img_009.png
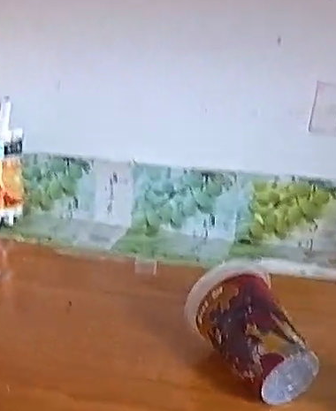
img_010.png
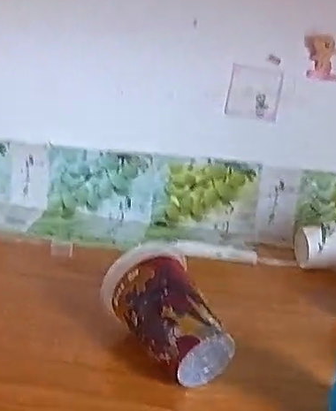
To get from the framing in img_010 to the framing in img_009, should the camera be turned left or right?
left
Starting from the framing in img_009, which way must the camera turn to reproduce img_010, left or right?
right
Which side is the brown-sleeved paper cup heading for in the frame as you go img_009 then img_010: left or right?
left
